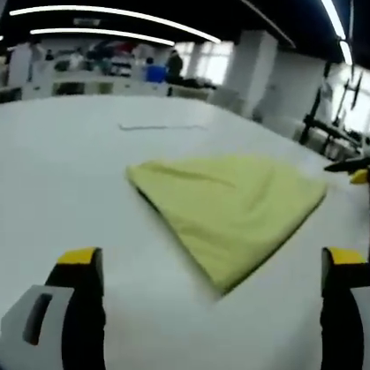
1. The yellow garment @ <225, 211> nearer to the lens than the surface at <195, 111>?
yes
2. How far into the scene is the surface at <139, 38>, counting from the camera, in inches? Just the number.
187.7
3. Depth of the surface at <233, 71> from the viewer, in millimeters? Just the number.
3812
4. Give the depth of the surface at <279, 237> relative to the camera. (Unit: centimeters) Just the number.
20.0
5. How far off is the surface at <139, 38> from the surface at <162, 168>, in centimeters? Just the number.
679.8
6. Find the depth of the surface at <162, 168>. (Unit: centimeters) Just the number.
28.3
